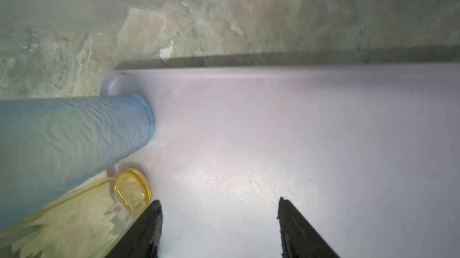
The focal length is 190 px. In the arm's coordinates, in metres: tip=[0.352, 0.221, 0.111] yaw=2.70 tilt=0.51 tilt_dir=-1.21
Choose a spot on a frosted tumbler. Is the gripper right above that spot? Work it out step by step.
Frosted tumbler: at (25, 149)
Where the gripper would land: (254, 146)
Offset right in the image ≈ -0.115 m
Offset up in the image ≈ 0.022 m
Image right, in the arm's axes = (cos(yaw), sin(yaw)) = (cos(2.70), sin(2.70)) = (-0.904, 0.427)
Image up, in the arm's axes = (-sin(yaw), cos(yaw)) = (-0.427, -0.904)
Move = offset right × image right + offset up × image up = -0.115 × (-0.904, 0.427) + 0.022 × (-0.427, -0.904) = (0.095, -0.069) m
Target = tip + move = (0.352, 0.221) + (0.095, -0.069) = (0.447, 0.152) m
Length of the move = √(0.095² + (-0.069)²) = 0.117 m
Lined up (within 0.02 m)? 0.117 ≥ 0.02, so no
